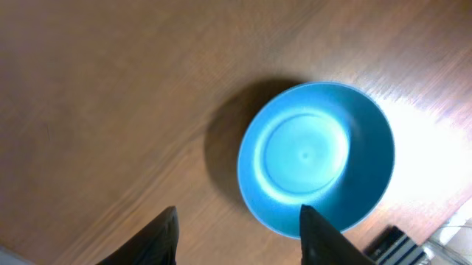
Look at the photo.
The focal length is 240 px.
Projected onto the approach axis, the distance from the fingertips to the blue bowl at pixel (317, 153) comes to 8.7 in.
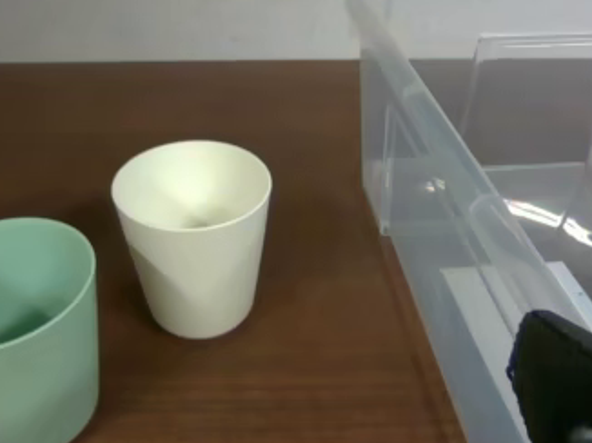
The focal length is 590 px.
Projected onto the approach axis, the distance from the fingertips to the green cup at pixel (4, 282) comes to 5.8 in.
